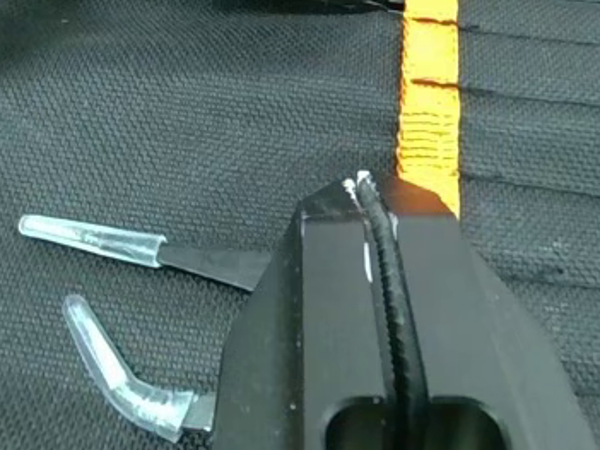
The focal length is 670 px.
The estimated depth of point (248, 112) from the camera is 5 in.
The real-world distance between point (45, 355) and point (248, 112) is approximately 2 in.
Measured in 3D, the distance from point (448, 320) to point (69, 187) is 3 in.
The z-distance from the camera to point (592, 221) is 4 in.
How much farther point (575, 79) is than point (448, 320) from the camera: 2 in.
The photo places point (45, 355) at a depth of 4 in.
